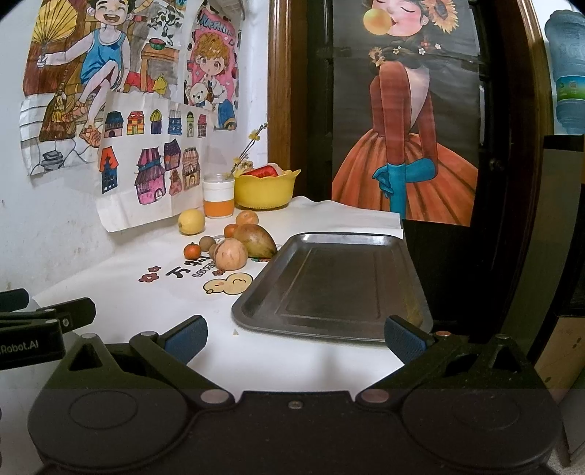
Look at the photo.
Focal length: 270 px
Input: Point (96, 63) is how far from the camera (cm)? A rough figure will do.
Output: about 29 cm
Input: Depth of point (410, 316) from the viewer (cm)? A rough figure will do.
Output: about 27 cm
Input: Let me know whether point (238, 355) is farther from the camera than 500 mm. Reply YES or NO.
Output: NO
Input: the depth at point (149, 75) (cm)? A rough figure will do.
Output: about 41 cm
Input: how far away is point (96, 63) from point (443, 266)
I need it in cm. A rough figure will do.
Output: about 129 cm
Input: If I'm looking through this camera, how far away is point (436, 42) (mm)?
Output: about 729 mm
